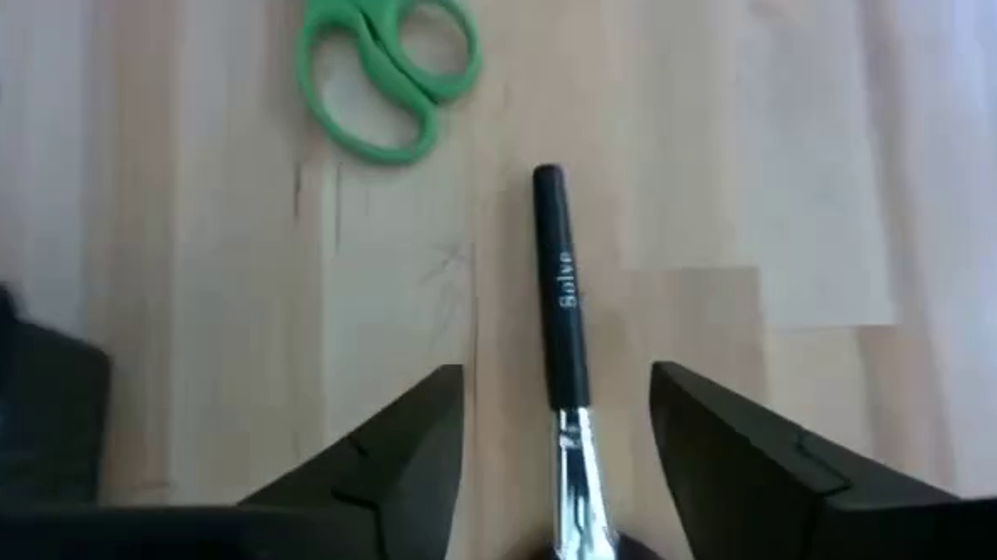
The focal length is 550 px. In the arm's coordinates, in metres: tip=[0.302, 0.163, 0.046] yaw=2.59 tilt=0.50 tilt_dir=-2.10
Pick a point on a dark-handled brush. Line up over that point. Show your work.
Dark-handled brush: pixel (560, 338)
Going straight down, the gripper lands at: (556, 388)
Gap right in the picture ≈ 0.002 m
Gap up in the picture ≈ 0.014 m
Picture right, in the arm's axes = (cos(yaw), sin(yaw)) = (cos(2.59), sin(2.59)) = (-0.852, 0.524)
Picture up, in the arm's axes = (-sin(yaw), cos(yaw)) = (-0.524, -0.852)
Move = gap right × picture right + gap up × picture up = 0.002 × (-0.852, 0.524) + 0.014 × (-0.524, -0.852) = (-0.009, -0.011) m
New position = tip + move = (0.302, 0.163) + (-0.009, -0.011) = (0.293, 0.152) m
Length of the move = √((-0.009)² + (-0.011)²) = 0.014 m
Lined up to begin with (within 0.02 m)? 0.014 < 0.02, so yes
